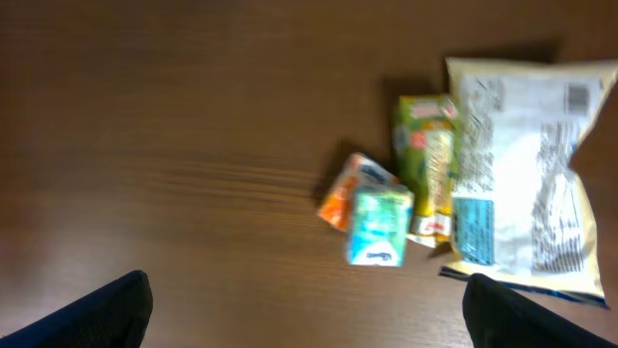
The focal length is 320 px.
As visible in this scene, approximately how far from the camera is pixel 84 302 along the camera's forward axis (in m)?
0.071

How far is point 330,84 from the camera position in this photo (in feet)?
1.131

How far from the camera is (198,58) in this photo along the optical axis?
1.185 feet

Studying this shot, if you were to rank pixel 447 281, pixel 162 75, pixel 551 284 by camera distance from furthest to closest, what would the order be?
pixel 162 75
pixel 447 281
pixel 551 284

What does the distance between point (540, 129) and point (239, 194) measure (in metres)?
0.290

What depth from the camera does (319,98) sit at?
0.346 m

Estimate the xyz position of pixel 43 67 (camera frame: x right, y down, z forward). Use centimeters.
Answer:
(-32.3, -13.0, 38.4)

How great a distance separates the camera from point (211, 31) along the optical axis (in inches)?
14.12

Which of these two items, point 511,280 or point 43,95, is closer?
point 511,280

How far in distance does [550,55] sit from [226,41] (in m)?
0.337

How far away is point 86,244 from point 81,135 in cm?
13.0

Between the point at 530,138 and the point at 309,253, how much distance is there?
0.232m

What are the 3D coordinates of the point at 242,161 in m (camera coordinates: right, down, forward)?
(-0.073, -0.014, 0.358)

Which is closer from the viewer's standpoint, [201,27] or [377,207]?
[377,207]

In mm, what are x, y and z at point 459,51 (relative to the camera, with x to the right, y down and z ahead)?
(154, -126, 329)

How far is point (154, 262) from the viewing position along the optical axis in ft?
1.223

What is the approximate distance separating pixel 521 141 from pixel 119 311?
30.1cm

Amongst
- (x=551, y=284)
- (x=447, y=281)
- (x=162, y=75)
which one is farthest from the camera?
(x=162, y=75)

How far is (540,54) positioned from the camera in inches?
12.60

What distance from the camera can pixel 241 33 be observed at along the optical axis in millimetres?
355

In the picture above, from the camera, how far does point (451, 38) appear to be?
1.081ft

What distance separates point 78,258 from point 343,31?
0.406m

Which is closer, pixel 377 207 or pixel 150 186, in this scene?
pixel 377 207
